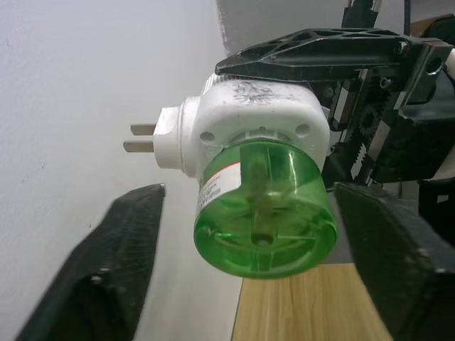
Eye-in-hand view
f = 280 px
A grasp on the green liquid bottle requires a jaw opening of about 4 cm.
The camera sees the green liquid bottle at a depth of 9 cm.
